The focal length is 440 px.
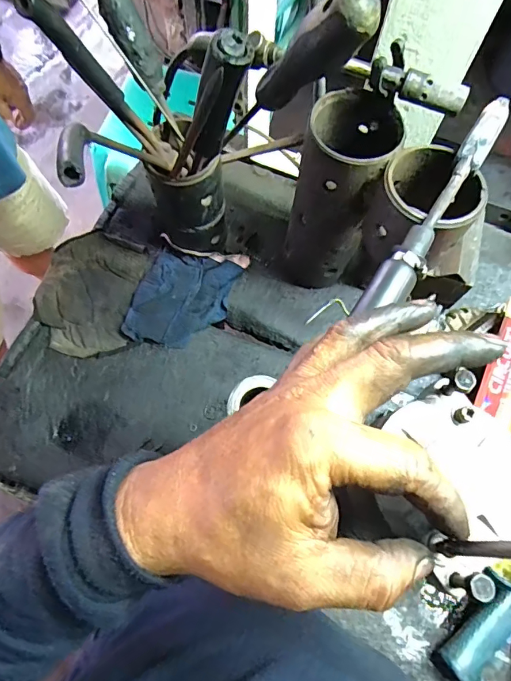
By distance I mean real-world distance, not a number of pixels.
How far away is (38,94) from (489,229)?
2287 millimetres

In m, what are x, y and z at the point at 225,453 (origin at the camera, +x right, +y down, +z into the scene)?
(-0.013, 0.047, 0.184)

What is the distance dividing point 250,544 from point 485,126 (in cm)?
38.5

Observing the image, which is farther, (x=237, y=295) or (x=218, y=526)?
(x=237, y=295)

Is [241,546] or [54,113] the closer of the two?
[241,546]

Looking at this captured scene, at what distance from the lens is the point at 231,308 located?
1.921ft

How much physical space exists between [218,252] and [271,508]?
0.453 meters

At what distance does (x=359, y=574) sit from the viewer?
17.2 centimetres

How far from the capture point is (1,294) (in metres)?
1.491

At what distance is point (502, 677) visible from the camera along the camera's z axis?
449mm

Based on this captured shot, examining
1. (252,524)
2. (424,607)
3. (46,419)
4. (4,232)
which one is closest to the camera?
(252,524)

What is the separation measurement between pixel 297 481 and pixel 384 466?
1.33 inches

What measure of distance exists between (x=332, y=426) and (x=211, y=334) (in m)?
0.417

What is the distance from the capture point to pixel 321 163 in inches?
16.10

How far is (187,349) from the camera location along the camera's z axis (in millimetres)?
569

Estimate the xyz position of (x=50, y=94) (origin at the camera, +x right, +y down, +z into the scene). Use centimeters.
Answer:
(-99.8, -120.0, 216.3)

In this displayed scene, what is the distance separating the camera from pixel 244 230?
61.5cm

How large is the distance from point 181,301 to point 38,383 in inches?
7.91

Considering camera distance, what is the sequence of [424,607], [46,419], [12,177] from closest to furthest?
1. [424,607]
2. [46,419]
3. [12,177]

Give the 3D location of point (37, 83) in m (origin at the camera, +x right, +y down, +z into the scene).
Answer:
(-1.069, -1.258, 2.176)

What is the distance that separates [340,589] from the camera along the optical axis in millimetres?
170

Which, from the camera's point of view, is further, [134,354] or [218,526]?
[134,354]

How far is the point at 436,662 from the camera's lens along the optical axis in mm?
452
